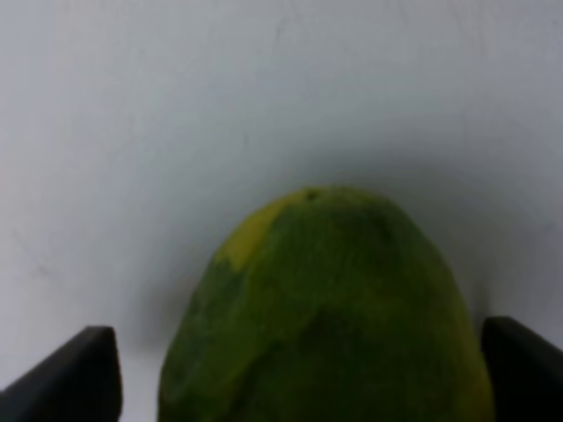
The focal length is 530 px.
Give me the side offset to the lime at (326, 308), measured from the fingertips. Report lengths in centimeters. Answer in JSON. Positive means left. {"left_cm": -0.2}
